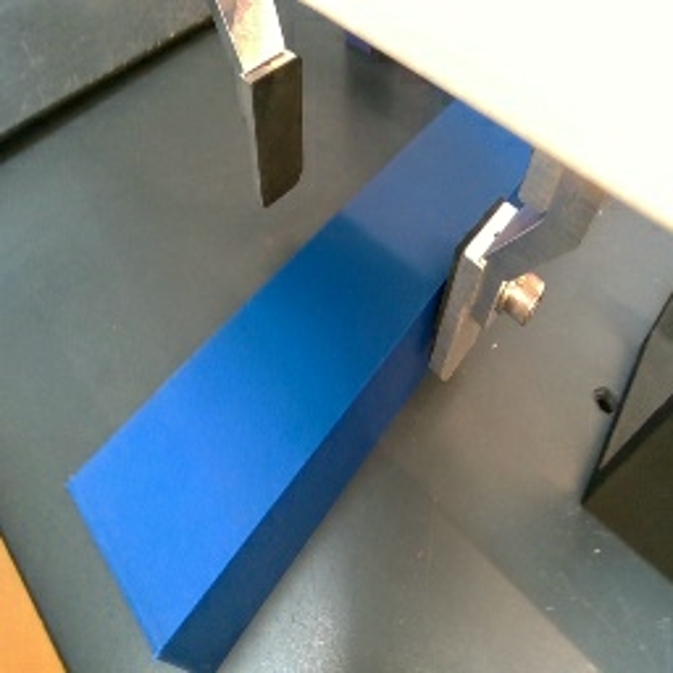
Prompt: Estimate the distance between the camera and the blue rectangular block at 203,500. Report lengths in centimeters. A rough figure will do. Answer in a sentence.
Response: The estimated depth of the blue rectangular block at 203,500 from the camera is 8 centimetres.

